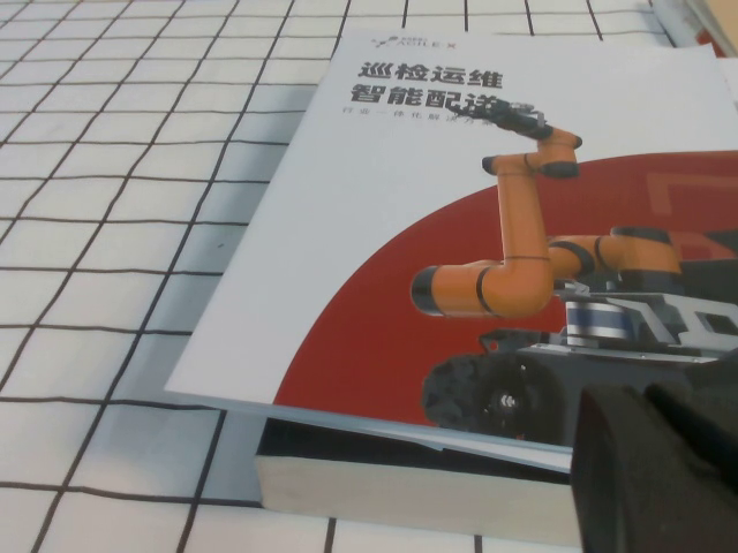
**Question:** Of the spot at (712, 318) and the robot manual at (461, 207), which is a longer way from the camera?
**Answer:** robot manual at (461, 207)

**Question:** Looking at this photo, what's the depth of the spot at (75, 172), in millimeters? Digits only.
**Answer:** 411

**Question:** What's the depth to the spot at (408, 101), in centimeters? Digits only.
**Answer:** 34.2

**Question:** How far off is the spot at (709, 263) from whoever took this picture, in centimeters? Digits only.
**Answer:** 24.4

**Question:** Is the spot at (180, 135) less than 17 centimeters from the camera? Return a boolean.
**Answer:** False

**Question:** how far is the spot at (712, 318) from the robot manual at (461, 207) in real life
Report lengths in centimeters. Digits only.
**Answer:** 9.7

